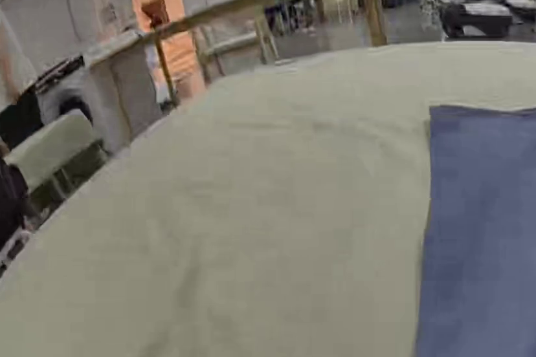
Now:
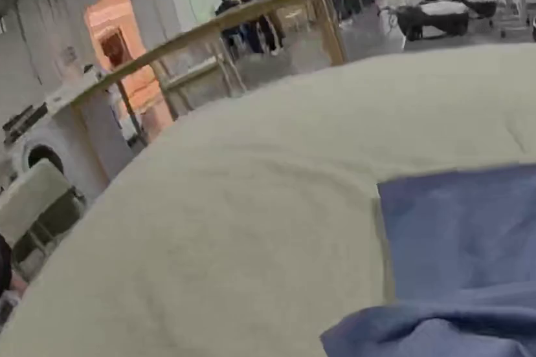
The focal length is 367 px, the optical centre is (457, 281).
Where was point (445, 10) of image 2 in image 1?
[488, 11]
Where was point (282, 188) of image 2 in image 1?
[316, 143]
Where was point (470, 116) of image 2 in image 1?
[510, 99]
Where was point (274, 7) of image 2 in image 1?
out of view
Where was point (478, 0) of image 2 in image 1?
[522, 5]
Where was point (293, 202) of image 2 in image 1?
[326, 156]
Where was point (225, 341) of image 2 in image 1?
[241, 273]
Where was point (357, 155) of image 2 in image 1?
[394, 121]
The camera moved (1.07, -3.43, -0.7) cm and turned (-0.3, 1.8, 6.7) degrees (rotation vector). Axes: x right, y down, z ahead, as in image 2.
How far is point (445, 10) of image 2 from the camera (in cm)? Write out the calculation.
In image 1: (488, 11)
Lens distortion: too large to triangulate
Estimated depth ≈ 288.2 cm
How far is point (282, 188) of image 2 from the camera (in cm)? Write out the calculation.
In image 1: (316, 143)
Lens distortion: too large to triangulate
Estimated depth ≈ 40.0 cm
